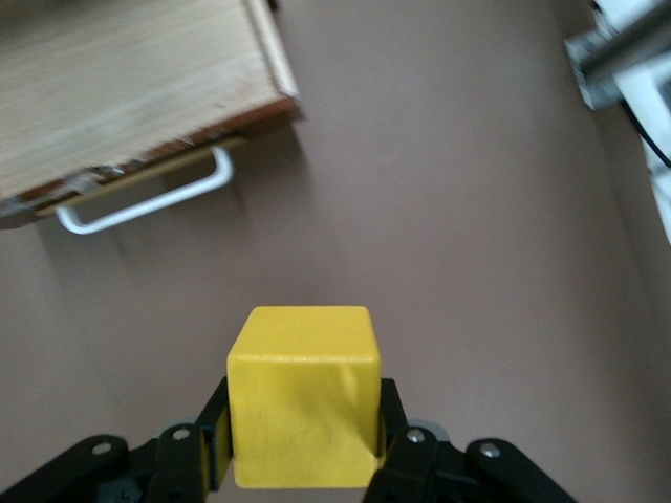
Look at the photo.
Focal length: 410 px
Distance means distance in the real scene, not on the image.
Query: How far is it from the point at (243, 461) over to the point at (393, 231)?
Result: 40 centimetres.
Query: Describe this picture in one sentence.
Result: A black gripper holds a yellow block above a plain brownish-grey floor, with a wooden piece of furniture with a white handle at the upper left.
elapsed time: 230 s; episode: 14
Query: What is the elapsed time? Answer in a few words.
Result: 230 s
Query: Find the real distance, not the image one, between the point at (65, 284) and the yellow block @ (303, 393).
Result: 52 centimetres.
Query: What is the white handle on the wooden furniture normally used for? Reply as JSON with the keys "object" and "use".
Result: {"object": "white handle", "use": "gripping to pull something open or closed"}
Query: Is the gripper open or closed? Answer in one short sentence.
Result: The gripper is partly open, with its jaws closed around a block.
Query: Estimate the distance from the camera to the point at (393, 231).
Result: 51 centimetres.
Query: How far away from the viewer does the yellow block @ (303, 393) sit?
Result: 13 centimetres.
